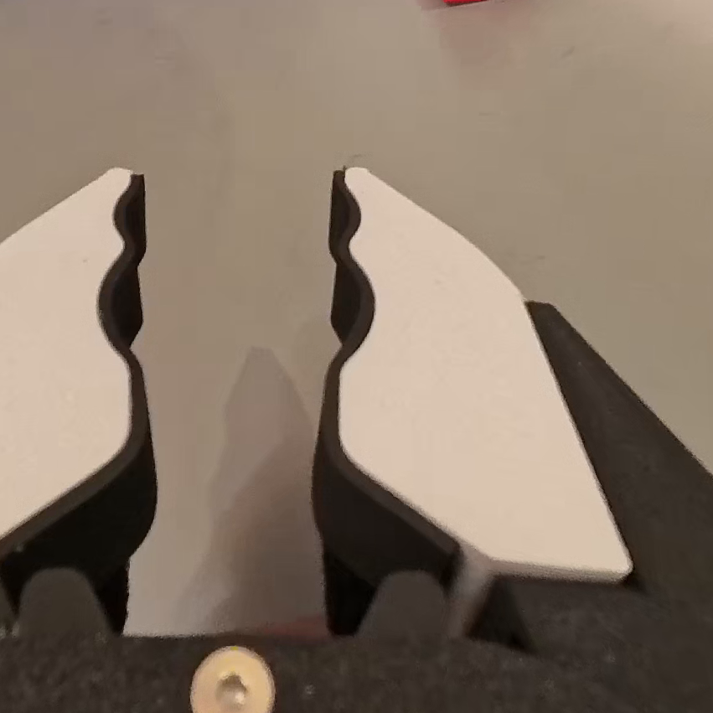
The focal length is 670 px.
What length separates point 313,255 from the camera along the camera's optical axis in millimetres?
211

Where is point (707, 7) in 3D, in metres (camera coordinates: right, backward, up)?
(0.128, -0.256, 0.132)

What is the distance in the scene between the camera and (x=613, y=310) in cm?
20.0

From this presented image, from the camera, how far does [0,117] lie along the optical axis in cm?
24.7

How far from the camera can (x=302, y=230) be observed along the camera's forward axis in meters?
0.21

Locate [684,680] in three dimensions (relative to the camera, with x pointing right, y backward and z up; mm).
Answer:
(25, -65, -24)

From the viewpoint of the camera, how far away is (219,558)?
0.17 m

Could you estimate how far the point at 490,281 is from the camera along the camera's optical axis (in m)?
0.10

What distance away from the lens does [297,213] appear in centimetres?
21.9

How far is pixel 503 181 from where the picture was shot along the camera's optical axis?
22.2cm

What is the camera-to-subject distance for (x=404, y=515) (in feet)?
0.24
